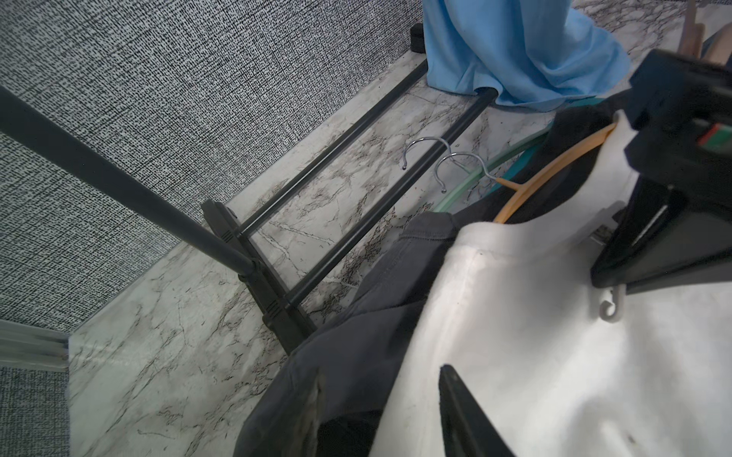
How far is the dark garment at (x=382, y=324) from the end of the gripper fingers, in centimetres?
6.9
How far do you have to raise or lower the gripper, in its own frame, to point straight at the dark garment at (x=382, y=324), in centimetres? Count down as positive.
3.5
